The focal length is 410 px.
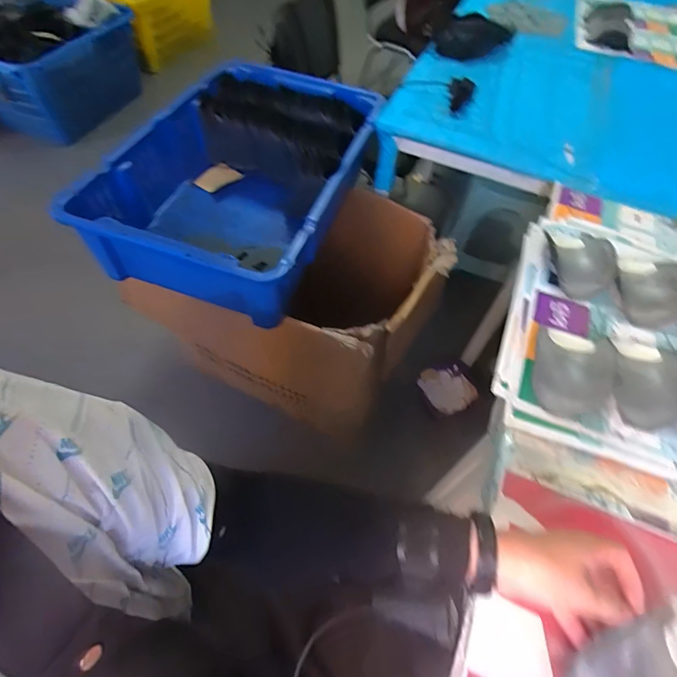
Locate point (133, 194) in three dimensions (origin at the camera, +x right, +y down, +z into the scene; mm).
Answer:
(-425, -299, 860)

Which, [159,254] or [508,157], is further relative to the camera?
[508,157]

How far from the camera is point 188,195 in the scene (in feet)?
3.33

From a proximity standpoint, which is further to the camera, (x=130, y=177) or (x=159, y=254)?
(x=130, y=177)

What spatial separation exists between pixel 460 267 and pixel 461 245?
8.8 cm

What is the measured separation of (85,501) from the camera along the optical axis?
0.24 metres

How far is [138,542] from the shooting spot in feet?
0.90

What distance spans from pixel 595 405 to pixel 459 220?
3.852ft

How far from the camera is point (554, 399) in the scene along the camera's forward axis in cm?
57.4

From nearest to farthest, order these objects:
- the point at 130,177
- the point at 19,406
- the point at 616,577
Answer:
the point at 19,406, the point at 616,577, the point at 130,177

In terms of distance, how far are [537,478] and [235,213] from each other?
85.9cm

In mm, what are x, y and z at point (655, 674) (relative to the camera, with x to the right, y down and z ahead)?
(279, 296, 365)

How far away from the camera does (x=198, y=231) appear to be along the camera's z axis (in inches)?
39.42

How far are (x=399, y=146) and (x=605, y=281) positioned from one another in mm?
574

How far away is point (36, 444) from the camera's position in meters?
0.22

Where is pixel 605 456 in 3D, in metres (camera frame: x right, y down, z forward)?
(0.340, 0.151, 0.527)

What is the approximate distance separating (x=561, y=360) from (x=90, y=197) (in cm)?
89.6

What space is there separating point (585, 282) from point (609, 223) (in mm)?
213

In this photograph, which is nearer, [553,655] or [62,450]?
[62,450]

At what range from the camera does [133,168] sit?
89.0 centimetres

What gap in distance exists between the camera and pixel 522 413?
55.6 cm

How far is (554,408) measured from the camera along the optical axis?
1.866 ft

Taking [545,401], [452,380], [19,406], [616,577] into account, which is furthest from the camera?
[452,380]
